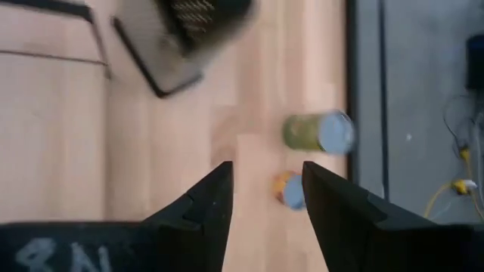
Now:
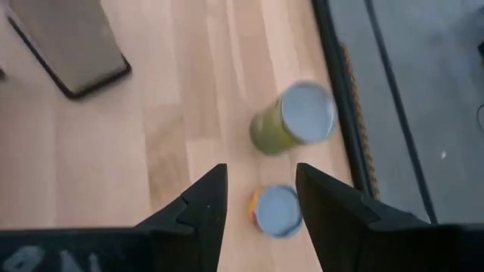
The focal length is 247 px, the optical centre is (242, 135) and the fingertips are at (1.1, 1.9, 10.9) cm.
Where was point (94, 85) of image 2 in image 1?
[178, 88]
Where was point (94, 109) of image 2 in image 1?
[174, 105]
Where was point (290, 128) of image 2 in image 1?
[322, 145]
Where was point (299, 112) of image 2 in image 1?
[329, 135]
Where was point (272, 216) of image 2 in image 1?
[293, 195]
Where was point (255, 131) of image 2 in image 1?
[288, 132]
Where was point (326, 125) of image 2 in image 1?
[342, 146]
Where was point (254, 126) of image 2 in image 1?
[287, 129]
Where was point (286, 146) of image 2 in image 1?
[310, 147]
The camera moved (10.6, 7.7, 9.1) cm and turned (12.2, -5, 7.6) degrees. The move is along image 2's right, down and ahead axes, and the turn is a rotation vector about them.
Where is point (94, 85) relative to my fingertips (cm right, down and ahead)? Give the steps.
Same point in image 1: (178, 88)
Lens distortion: small
With the camera's turn undone = (178, 88) rotated by (-12.2, 5, -7.6) degrees = (199, 149)
Parallax in x = 199 - 94 = 105 px
Pixels from centre = 199 - 242 = -43 px
Depth = (focal length * move right - pixels from centre * move ahead) / parallax = (247 * 10.6 - (-43) * 9.1) / 105 = (2618.2 - (-391.3)) / 105 = 3009.5 / 105 = 28.7 cm
Right of the camera = (x - centre x) * depth / focal length = (94 - 242) * 28.7 / 247 = -17.2 cm
Down from the camera = (y - centre y) * depth / focal length = (85 - 135) * 28.7 / 247 = -5.8 cm
From the fingertips = (right, down, depth) - fingertips = (-17.2, -5.8, 28.7) - (1.1, 1.9, 10.9) = (-18.3, -7.7, 17.8) cm
Would closing now pinch that exact spot? no
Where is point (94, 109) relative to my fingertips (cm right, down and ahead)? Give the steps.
Same point in image 1: (174, 105)
Lens distortion: small
With the camera's turn undone = (174, 105) rotated by (-12.2, 5, -7.6) degrees = (197, 165)
Parallax in x = 197 - 94 = 103 px
Pixels from centre = 197 - 242 = -45 px
Depth = (focal length * move right - pixels from centre * move ahead) / parallax = (247 * 10.6 - (-45) * 9.1) / 103 = (2618.2 - (-409.5)) / 103 = 3027.7 / 103 = 29.4 cm
Right of the camera ≈ -17.8 cm
Down from the camera ≈ -3.1 cm
From the fingertips = (right, down, depth) - fingertips = (-17.8, -3.1, 29.4) - (1.1, 1.9, 10.9) = (-18.9, -5.0, 18.5) cm
Would closing now pinch that exact spot? no
